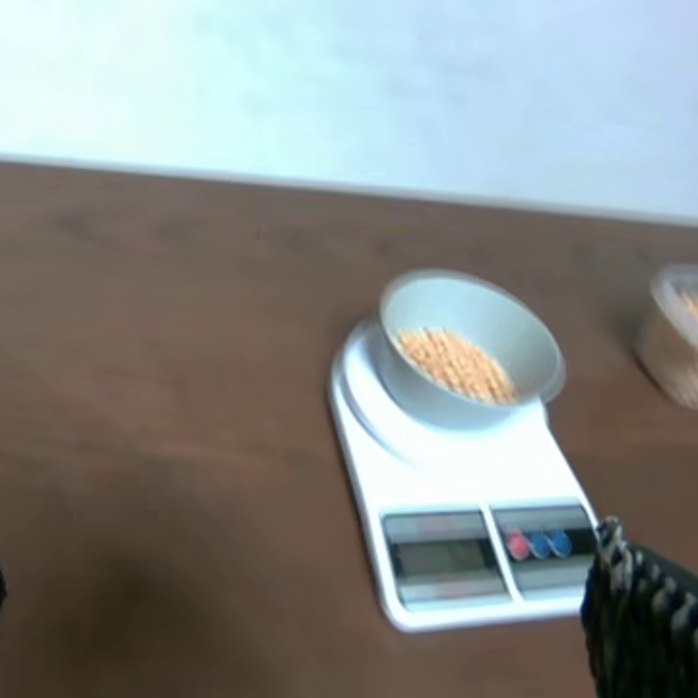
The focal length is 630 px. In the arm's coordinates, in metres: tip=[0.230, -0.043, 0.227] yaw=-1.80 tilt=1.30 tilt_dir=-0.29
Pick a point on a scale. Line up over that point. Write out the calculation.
Scale: pixel (475, 512)
Going straight down, the gripper lands: below the image
Offset right in the image ~ 0.155 m
Offset up in the image ~ 0.168 m
Image right, in the arm's axes = (cos(yaw), sin(yaw)) = (cos(-1.80), sin(-1.80)) = (-0.227, -0.974)
Image up, in the arm's axes = (-sin(yaw), cos(yaw)) = (0.974, -0.227)
Move = offset right * image right + offset up * image up = 0.155 * (-0.227, -0.974) + 0.168 * (0.974, -0.227) = (0.128, -0.189) m
Goal = tip + move = (0.230, -0.043) + (0.128, -0.189) = (0.358, -0.232) m
Length of the move = sqrt(0.128**2 + (-0.189)**2) = 0.228 m
Lined up to begin with (within 0.02 m)? 0.228 >= 0.02, so no
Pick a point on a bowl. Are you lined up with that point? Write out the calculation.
Bowl: pixel (437, 299)
Going straight down, the gripper lands: below the image
Offset right in the image ~ 0.135 m
Offset up in the image ~ 0.307 m
Image right, in the arm's axes = (cos(yaw), sin(yaw)) = (cos(-1.80), sin(-1.80)) = (-0.227, -0.974)
Image up, in the arm's axes = (-sin(yaw), cos(yaw)) = (0.974, -0.227)
Move = offset right * image right + offset up * image up = 0.135 * (-0.227, -0.974) + 0.307 * (0.974, -0.227) = (0.268, -0.201) m
Goal = tip + move = (0.230, -0.043) + (0.268, -0.201) = (0.498, -0.244) m
Length of the move = sqrt(0.268**2 + (-0.201)**2) = 0.335 m
Lined up (within 0.02 m)? 0.335 >= 0.02, so no
